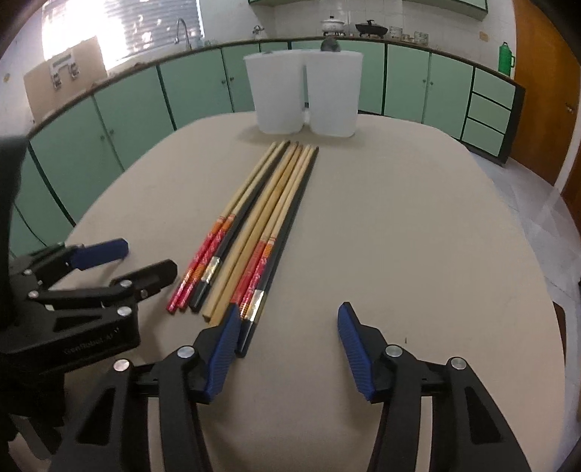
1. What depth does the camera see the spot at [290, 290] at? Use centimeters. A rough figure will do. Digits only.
13
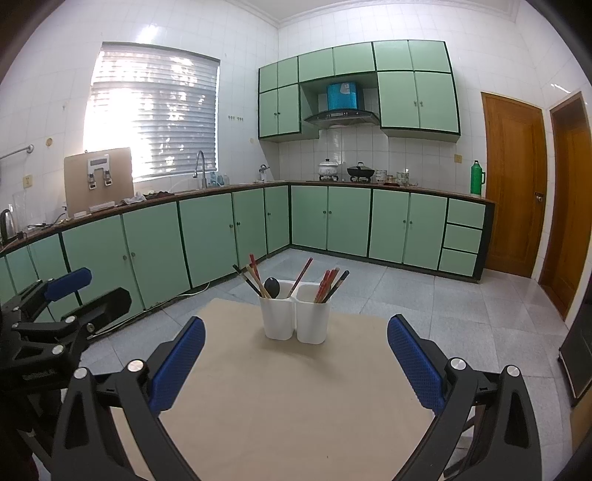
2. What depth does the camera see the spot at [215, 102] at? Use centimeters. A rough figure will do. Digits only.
195
